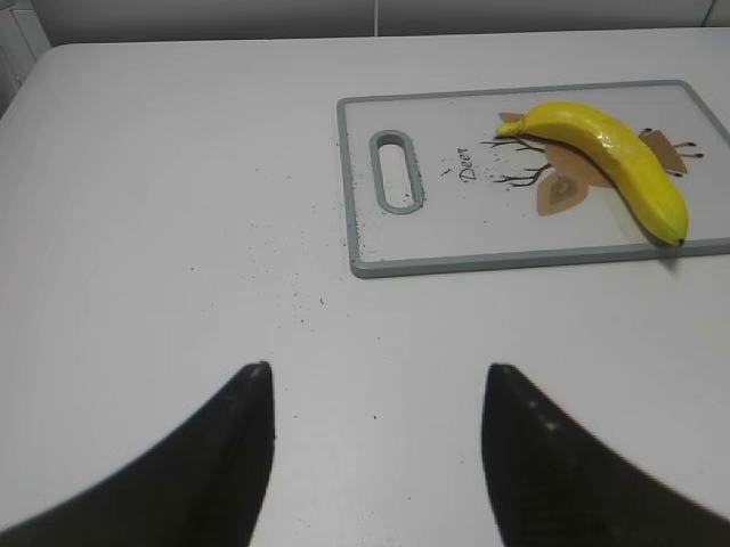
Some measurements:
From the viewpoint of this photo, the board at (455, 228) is 0.456 m away.
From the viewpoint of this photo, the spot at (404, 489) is 0.331 m away.
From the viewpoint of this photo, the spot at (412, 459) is 0.342 m away.
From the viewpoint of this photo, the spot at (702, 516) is 0.067 m away.
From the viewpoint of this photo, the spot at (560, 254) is 0.435 m away.
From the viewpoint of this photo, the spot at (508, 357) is 0.387 m away.
